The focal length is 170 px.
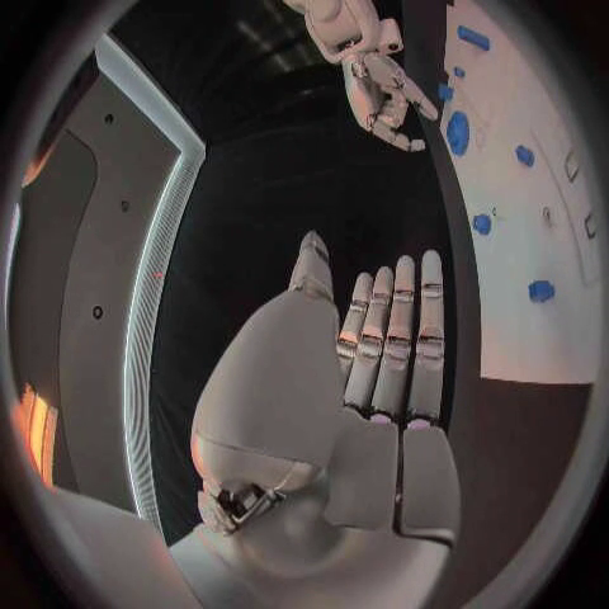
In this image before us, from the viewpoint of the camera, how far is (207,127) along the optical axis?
3.532 feet

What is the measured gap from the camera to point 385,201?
606 mm

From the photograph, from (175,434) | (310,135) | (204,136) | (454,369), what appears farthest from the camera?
(204,136)

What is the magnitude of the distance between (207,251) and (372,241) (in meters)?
0.850

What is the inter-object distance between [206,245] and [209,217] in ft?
0.586

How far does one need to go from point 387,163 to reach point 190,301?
1.138m

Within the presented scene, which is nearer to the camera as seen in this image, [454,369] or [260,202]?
[454,369]

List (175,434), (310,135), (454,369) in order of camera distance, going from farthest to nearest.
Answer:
(310,135), (175,434), (454,369)

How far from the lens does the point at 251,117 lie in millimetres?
1025

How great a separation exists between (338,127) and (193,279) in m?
1.107

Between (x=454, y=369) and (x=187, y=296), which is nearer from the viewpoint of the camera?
(x=454, y=369)

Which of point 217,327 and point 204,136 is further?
point 204,136

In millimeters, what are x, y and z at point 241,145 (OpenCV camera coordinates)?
(-520, -996, 1074)

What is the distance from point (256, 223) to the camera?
79.3cm

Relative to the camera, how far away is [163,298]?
0.914m

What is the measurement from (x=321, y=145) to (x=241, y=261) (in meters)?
0.677

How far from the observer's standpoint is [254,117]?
1023 millimetres

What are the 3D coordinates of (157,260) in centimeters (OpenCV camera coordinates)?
(-107.0, -24.5, 93.4)

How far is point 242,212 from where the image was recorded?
2.777 ft

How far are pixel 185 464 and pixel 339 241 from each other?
113.5 cm

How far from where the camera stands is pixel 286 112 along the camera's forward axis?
968 mm

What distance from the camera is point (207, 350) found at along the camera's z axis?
705 mm

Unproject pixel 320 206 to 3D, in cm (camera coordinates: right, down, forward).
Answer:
(5.4, -34.3, 70.9)
